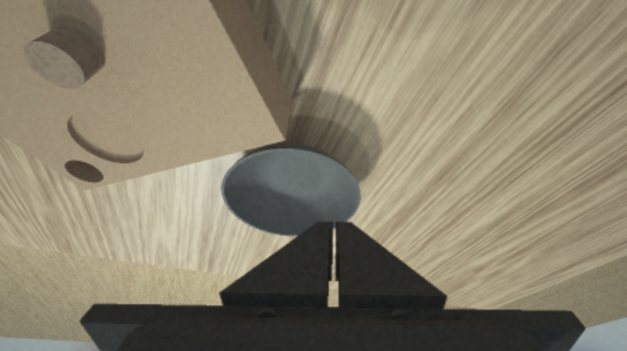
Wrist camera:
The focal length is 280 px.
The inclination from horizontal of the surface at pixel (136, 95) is 0°.
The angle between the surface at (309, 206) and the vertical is 50°.
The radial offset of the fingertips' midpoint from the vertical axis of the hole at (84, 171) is 0.21m.
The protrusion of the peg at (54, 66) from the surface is 0.02m.
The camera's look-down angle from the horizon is 44°.
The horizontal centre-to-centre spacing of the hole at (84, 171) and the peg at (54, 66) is 0.11m.
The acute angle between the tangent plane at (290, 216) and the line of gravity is 40°.
